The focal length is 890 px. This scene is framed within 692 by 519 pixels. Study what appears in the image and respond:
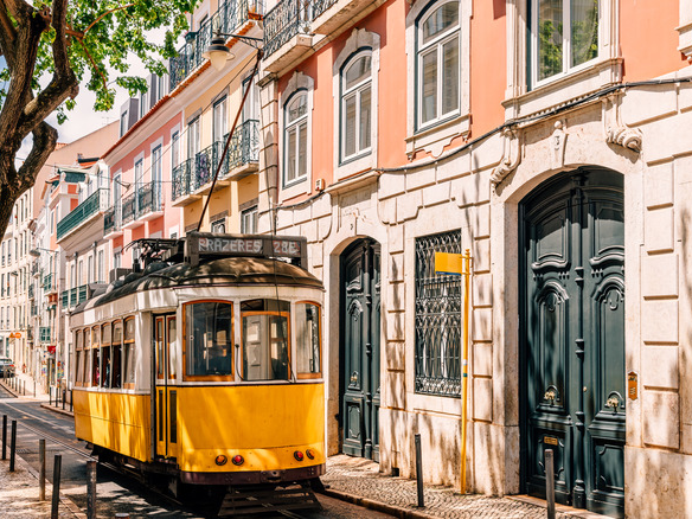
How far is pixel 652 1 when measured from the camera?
9595mm

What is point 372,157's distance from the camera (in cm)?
1514

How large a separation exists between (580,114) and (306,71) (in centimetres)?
843

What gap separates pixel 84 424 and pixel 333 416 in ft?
14.3

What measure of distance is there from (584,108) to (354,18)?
21.5 feet

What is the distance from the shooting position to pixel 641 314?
372 inches

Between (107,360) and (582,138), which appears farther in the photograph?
(107,360)

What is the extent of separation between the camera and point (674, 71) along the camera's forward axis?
30.5 feet

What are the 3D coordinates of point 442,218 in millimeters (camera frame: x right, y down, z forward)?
(1411, -598, 13073)

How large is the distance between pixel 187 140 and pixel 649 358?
711 inches

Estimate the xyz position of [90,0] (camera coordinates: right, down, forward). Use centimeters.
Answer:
(-339, -343, 1180)

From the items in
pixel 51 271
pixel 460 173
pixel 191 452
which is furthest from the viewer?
pixel 51 271

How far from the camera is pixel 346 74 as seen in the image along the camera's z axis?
16.4 metres

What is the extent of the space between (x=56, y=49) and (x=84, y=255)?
33.5 m

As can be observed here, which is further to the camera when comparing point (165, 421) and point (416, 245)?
point (416, 245)

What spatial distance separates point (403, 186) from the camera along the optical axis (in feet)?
46.2

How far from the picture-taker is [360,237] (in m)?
15.6

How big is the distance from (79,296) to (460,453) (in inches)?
1202

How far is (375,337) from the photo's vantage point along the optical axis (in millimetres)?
15085

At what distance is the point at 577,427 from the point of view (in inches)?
418

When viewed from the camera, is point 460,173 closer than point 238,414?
No

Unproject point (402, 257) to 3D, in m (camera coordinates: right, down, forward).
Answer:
(0.89, -0.03, 14.07)

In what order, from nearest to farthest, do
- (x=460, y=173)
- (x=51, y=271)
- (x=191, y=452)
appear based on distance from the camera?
1. (x=191, y=452)
2. (x=460, y=173)
3. (x=51, y=271)
